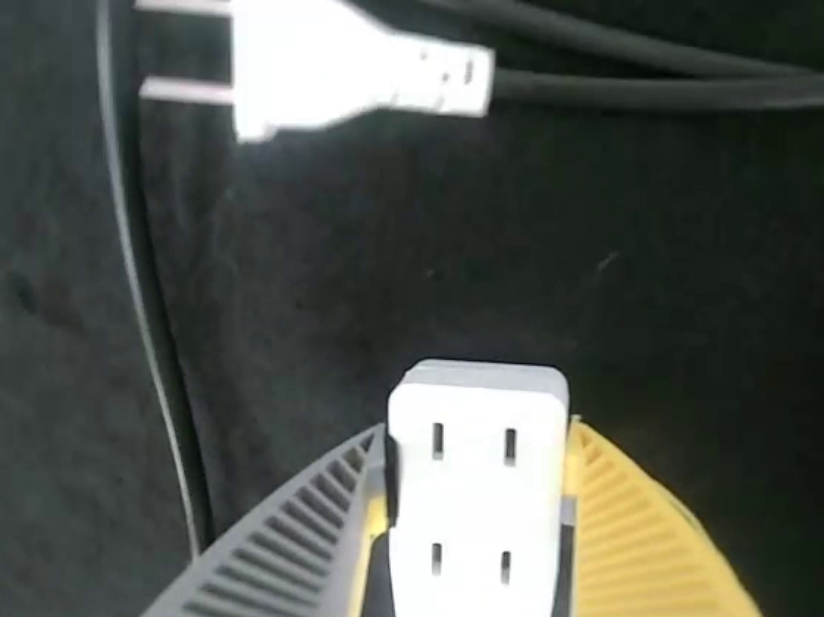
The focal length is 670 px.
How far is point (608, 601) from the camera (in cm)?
8.7
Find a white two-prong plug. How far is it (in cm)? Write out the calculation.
Position in the image: (478, 429)
Edges: (398, 508), (558, 518)
Span in pixels = sqrt((558 - 398)^2 + (518 - 508)^2) = 160 px
True span ≈ 2.8 cm
Depth = focal length * true span / span in pixels = 670 * 2.8 / 160 = 11.7 cm
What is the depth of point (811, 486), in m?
0.127
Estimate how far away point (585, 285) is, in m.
0.116
